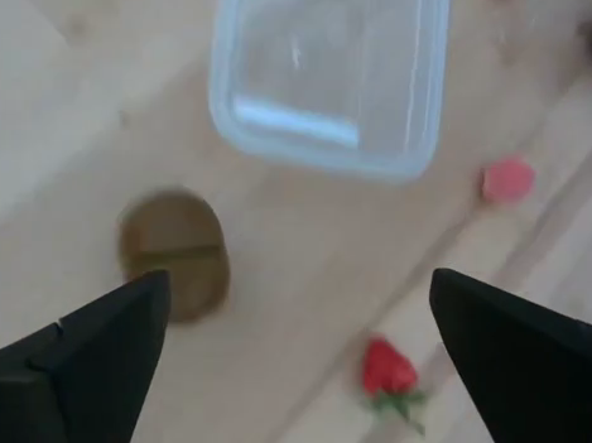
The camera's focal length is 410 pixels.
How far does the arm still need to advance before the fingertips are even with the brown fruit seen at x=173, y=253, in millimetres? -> 69 millimetres
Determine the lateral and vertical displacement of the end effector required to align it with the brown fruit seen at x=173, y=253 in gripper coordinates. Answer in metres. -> 0.052 metres to the left and 0.021 metres down
